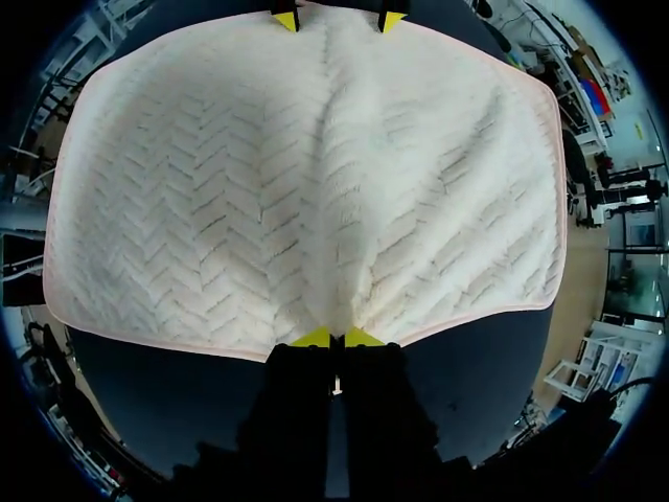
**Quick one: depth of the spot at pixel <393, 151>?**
around 14.3 centimetres

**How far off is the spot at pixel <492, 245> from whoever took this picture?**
around 15.7 centimetres

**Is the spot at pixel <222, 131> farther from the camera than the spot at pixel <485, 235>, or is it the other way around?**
the spot at pixel <485, 235>

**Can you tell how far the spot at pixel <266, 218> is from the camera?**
around 13.8 centimetres

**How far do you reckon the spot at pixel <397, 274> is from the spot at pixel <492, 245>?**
around 9.6 centimetres

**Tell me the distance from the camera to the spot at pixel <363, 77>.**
around 13.9 centimetres

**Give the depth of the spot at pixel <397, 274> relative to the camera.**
around 14.5 centimetres

